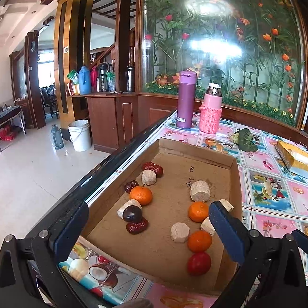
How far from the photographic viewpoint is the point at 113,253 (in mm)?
157

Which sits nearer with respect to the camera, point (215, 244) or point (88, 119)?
point (215, 244)

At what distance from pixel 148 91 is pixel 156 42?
1.832ft

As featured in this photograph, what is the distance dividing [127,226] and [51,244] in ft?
0.482

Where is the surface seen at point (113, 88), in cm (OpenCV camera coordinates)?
(-46.5, -77.6, 153.6)

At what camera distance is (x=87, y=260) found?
0.140 meters

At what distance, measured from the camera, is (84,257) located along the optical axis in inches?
5.65

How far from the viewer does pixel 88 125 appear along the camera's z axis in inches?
67.84

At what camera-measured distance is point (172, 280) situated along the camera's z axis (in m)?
0.127

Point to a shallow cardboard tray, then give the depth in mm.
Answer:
[197,151], 348 mm

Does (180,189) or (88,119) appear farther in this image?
(88,119)

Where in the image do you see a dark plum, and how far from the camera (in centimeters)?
[132,213], 17.8 centimeters

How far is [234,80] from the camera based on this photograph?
1116mm

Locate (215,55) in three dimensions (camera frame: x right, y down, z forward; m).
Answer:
(0.581, -0.936, 1.054)

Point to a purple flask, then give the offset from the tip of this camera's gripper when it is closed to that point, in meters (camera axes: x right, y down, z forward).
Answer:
(187,99), offset (0.125, -0.238, 0.368)

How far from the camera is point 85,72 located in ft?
4.520

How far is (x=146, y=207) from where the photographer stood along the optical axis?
9.07 inches

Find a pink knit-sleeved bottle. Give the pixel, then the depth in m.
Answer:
[212, 110], 0.470 m

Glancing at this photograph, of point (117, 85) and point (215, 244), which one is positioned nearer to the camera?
point (215, 244)

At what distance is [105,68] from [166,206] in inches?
71.57

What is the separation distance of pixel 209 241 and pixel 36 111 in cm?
386.1

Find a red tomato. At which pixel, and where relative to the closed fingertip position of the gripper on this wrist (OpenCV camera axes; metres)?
[198,263], offset (0.058, 0.086, -0.002)
